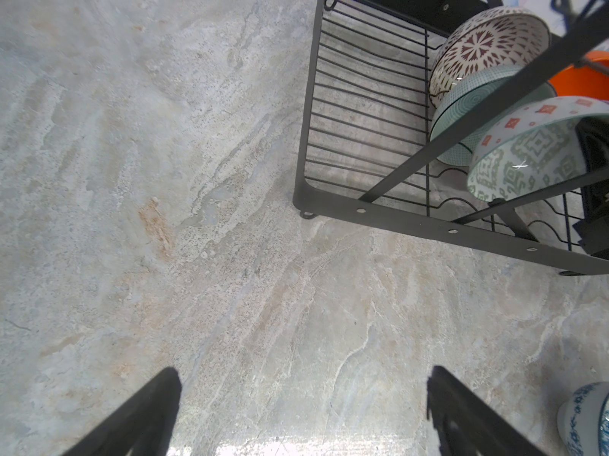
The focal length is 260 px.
What's the distance to point [582, 104] from the camera position, in centimetres? -> 19.7 centimeters
What is the direct line distance between point [302, 194] and point [81, 201], in centimetres? -> 19.2 centimeters
does the camera sit more than 10 centimeters from point [81, 201] -> yes
What's the depth to point [146, 192], in centimetres? -> 23.8 centimeters
Point [278, 372] vs point [547, 298], which is nearer the lens? -> point [278, 372]
closer to camera: point [499, 314] or point [302, 194]? -> point [302, 194]
